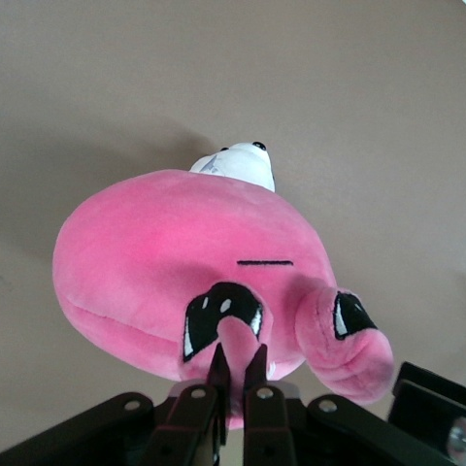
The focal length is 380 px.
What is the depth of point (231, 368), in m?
0.138
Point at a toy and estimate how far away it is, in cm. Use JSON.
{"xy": [178, 262], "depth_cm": 19.1}
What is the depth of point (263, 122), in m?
0.537
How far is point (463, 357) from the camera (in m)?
0.799
